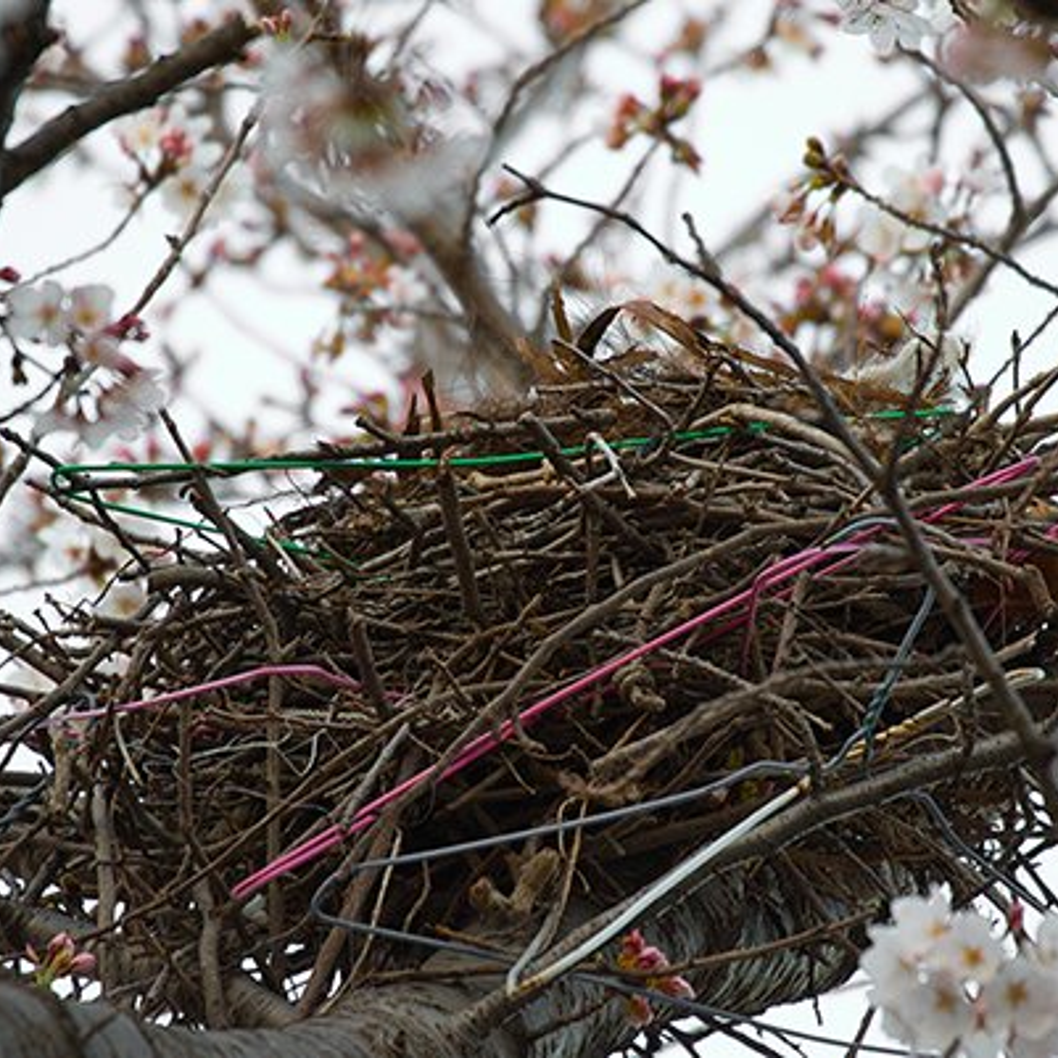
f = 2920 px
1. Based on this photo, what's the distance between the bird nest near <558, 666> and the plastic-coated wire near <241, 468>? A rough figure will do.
0.2 meters
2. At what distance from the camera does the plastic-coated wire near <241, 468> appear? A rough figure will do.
1.3 meters
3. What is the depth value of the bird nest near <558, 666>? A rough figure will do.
1.3 meters
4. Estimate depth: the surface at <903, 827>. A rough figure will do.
1.3 meters
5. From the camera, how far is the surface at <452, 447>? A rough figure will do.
1.4 meters
